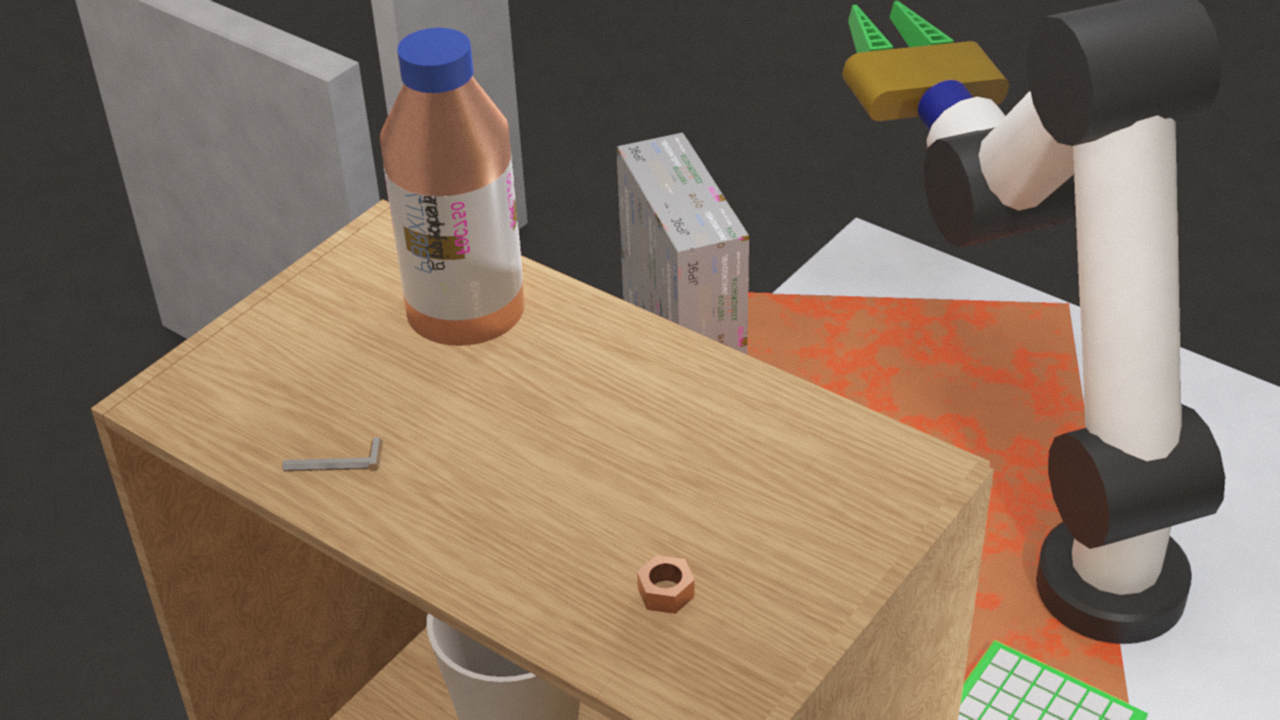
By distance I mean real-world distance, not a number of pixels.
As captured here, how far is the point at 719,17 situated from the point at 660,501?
126.26 inches

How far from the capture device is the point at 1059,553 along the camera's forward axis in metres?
1.441

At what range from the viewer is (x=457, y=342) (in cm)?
78.8

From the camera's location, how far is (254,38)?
243.9 centimetres

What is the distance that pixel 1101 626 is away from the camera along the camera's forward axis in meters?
1.398

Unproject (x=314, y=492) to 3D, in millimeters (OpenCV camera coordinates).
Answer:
(-133, 54, 721)

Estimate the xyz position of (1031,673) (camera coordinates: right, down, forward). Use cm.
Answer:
(30.5, 24.4, 137.1)

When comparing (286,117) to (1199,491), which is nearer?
(1199,491)

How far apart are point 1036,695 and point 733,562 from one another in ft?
2.439

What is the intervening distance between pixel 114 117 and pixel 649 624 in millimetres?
2314

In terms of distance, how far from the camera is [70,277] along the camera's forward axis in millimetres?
3180

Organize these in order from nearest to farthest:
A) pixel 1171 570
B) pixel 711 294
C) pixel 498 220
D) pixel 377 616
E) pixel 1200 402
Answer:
pixel 498 220, pixel 377 616, pixel 1171 570, pixel 711 294, pixel 1200 402

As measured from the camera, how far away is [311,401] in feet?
2.506

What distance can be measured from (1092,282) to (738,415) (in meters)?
0.619

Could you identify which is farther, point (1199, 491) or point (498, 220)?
point (1199, 491)

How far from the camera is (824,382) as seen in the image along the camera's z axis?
65.40 inches

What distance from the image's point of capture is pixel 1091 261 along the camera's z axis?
4.212 ft

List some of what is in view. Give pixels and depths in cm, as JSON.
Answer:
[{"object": "nut", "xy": [665, 595], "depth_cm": 66.0}, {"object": "bottle", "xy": [451, 195], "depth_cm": 73.5}]
